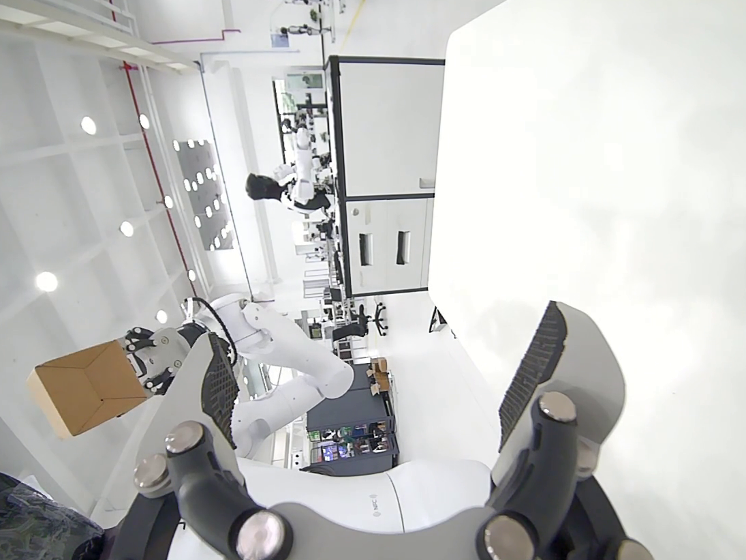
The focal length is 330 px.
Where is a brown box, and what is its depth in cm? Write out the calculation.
Position in the image: (88, 387)
Edge pixels: (70, 354), (101, 423)
Apparent size = sqrt((101 - 70)^2 + (423 - 354)^2) = 76 px
Real size ≈ 8.1 cm
Distance from the camera = focal length * real size / apparent size = 330 * 8.1 / 76 = 35.2 cm
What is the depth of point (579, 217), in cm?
36.0
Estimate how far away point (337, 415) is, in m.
5.572
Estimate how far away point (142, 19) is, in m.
5.026
